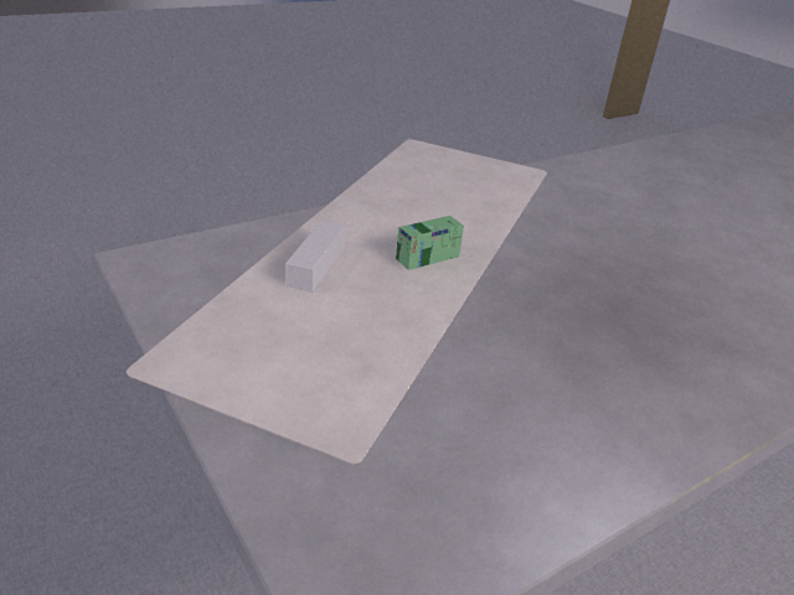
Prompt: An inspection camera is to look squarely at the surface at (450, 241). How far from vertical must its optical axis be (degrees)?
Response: 90 degrees

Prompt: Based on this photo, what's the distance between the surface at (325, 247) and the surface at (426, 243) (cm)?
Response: 11.5 cm

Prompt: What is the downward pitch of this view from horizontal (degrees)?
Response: 34 degrees

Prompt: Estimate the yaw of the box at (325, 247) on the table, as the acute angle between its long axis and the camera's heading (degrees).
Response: 13 degrees

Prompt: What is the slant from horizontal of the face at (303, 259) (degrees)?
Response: 1 degree

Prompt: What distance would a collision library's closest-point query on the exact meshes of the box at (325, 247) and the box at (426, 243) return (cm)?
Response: 6.5 cm

